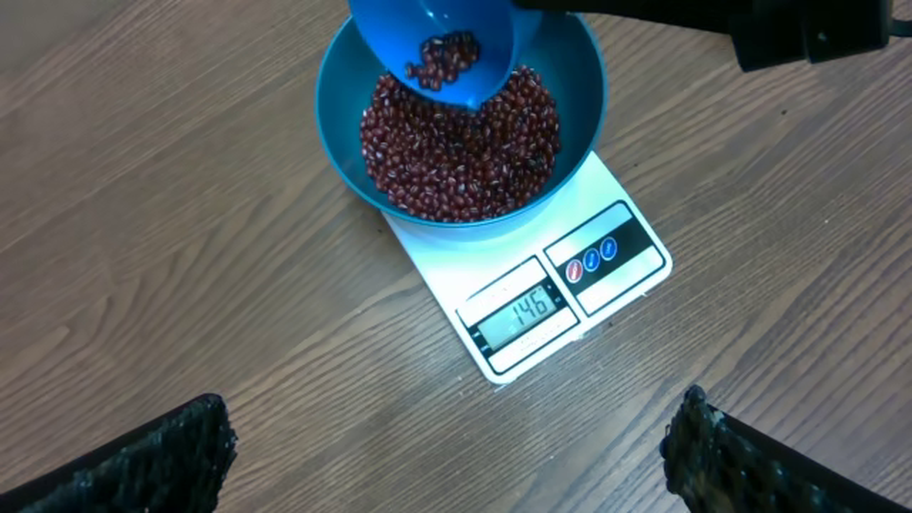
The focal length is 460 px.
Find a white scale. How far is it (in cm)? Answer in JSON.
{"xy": [530, 277], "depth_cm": 32.0}
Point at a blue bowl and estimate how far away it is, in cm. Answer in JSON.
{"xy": [562, 54], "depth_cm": 29.7}
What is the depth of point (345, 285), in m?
0.347
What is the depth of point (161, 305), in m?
0.354
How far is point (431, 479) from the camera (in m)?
0.311
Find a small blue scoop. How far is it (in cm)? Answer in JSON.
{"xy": [396, 23], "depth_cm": 24.1}
